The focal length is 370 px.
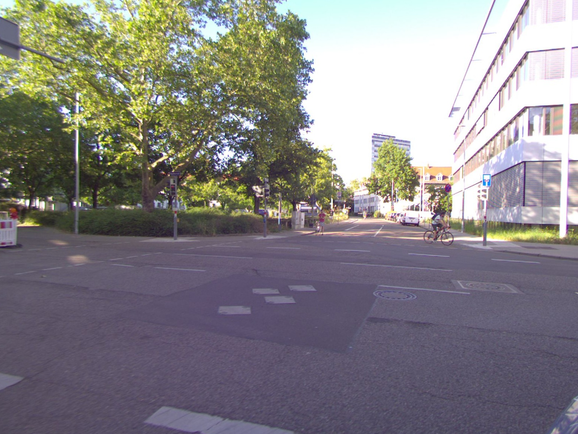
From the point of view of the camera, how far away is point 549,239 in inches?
802

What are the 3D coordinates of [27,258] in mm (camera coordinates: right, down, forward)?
(-7548, 1147, 10716)

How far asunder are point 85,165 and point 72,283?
28778mm

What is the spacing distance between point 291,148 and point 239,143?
14.2 feet

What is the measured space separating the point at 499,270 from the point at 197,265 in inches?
317

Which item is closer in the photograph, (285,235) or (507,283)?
(507,283)

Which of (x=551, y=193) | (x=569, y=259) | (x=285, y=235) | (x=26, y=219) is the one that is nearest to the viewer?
(x=569, y=259)

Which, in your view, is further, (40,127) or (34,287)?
(40,127)

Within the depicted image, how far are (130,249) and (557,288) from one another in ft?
42.1

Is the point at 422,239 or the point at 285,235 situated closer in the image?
the point at 422,239

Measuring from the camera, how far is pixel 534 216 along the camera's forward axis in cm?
2617

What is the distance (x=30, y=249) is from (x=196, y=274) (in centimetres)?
840

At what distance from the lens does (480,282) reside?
26.6 feet

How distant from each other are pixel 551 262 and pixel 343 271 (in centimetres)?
789

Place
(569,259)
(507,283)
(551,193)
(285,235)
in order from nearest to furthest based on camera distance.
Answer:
(507,283) → (569,259) → (285,235) → (551,193)

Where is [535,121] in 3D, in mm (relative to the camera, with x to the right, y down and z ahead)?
(19952, -7461, 30312)

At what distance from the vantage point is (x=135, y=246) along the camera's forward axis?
49.5 feet

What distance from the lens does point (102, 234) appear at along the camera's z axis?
2158 cm

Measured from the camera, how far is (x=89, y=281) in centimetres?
747

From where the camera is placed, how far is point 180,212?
22.8m

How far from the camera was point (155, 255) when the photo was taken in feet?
39.6

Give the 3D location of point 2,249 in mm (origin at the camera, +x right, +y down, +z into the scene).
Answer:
(-9955, 1087, 12854)

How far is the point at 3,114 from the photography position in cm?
2536
